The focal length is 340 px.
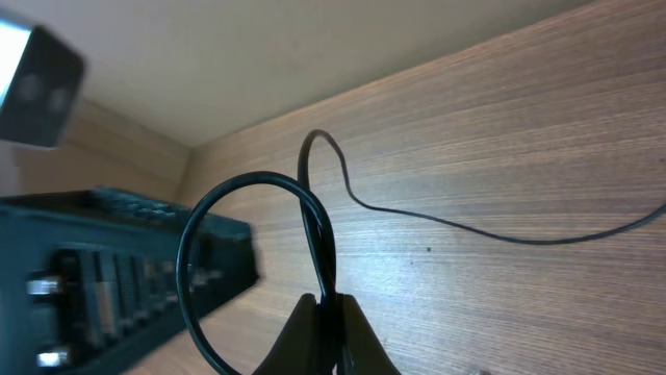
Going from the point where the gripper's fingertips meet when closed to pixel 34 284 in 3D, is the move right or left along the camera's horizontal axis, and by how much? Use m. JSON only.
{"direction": "left", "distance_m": 0.085}

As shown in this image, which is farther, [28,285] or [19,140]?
[19,140]

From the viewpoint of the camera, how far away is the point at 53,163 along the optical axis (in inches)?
30.00

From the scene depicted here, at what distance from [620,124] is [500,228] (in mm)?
137

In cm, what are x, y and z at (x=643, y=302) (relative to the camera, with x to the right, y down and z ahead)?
(23.4, 8.6, 24.9)

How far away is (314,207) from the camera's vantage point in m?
0.089

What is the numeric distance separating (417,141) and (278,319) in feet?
1.068

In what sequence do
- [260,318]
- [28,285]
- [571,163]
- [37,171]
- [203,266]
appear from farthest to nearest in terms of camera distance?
1. [37,171]
2. [260,318]
3. [571,163]
4. [203,266]
5. [28,285]

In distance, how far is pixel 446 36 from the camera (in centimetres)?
44.7

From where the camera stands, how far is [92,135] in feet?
2.674

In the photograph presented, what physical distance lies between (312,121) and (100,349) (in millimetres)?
542

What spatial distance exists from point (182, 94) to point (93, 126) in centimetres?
29.6

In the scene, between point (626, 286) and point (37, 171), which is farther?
point (37, 171)

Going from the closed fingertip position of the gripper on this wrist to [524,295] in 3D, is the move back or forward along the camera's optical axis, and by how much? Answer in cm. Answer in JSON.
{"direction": "forward", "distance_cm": 20.6}

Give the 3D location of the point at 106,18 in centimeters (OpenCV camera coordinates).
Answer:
(-35.2, -26.6, 52.7)

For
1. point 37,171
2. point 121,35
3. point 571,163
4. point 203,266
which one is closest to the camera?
point 203,266

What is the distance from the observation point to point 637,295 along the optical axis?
0.253 m

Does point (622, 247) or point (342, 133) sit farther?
point (342, 133)

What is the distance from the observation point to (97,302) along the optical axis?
111 mm

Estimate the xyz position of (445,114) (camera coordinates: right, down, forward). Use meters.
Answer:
(0.148, -0.093, 0.427)

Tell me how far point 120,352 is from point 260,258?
0.479 meters

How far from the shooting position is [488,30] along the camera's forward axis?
1.380ft

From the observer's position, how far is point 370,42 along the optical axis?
480 millimetres

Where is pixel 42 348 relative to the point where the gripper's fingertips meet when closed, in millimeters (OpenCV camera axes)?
(-85, 13, 4)

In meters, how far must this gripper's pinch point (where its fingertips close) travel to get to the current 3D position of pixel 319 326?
0.014

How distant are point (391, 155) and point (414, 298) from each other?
0.623 feet

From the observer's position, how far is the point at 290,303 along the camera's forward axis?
0.493 meters
